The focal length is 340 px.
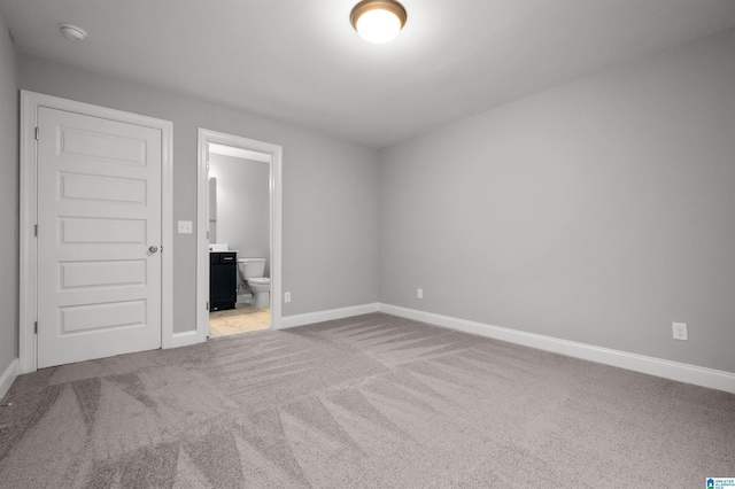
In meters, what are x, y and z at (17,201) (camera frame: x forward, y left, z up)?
(2.57, 2.67, 0.33)

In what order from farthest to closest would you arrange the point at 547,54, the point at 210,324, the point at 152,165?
the point at 210,324 > the point at 152,165 > the point at 547,54

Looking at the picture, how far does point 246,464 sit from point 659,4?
340cm

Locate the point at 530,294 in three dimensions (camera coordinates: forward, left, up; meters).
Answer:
(3.34, -1.61, -0.49)

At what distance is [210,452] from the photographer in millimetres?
1572

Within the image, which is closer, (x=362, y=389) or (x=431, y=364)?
(x=362, y=389)

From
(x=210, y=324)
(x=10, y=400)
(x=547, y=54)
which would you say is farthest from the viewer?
(x=210, y=324)

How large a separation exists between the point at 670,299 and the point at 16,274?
16.1ft

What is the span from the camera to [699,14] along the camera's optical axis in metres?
2.13

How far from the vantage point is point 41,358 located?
8.73 ft

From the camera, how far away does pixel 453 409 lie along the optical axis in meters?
2.02

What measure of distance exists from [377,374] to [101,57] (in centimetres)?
328

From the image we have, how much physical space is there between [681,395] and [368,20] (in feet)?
10.3

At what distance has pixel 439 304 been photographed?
4.20 metres

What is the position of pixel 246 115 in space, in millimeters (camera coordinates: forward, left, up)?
(3754, 1350, 1440)

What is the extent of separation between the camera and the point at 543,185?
3230 mm

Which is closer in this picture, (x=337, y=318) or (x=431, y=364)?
(x=431, y=364)

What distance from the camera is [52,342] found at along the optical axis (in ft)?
8.88

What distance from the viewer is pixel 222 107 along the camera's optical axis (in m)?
3.57

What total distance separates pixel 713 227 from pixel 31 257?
5.02 m

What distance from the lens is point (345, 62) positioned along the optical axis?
2.71 m

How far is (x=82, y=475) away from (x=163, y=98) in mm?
3060

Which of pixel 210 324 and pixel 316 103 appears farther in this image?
pixel 210 324
